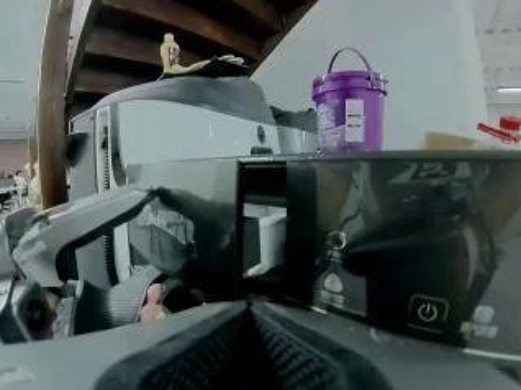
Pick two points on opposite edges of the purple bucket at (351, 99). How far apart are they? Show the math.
Physical span: about 14.9 cm
Opposite edges: (313, 99), (384, 99)
Apparent span = 384 - 313 = 71 px
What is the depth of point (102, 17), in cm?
102.8
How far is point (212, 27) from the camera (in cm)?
139.2
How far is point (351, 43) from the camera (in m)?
1.381
